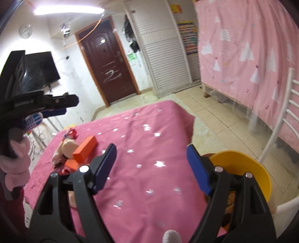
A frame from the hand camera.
(1) From the camera's point of view, how much farther is the spot at <227, 123> than the pink tablecloth at <149, 205>, in centimeters? Number only.
Solution: 99.1
(2) What's the z-distance of the spot at <188, 199> from the camera, in centimeters? Number only.
Solution: 11.5
(3) Is the spot at <186, 183> farther from the camera than the spot at <149, 34>? Answer yes or no.
Solution: No
(4) How far into the scene is the spot at <247, 122>, counting from the camera, in centimeters? Number only.
Solution: 98.3
(5) Kindly provide the distance between the spot at <247, 122> and the pink tablecloth at <149, 205>. Measure in centimeters. Number only.
Solution: 140.8
(6) Given the spot at <80, 48> and the spot at <203, 82>, return the one farther from the camera.
Solution: spot at <80, 48>
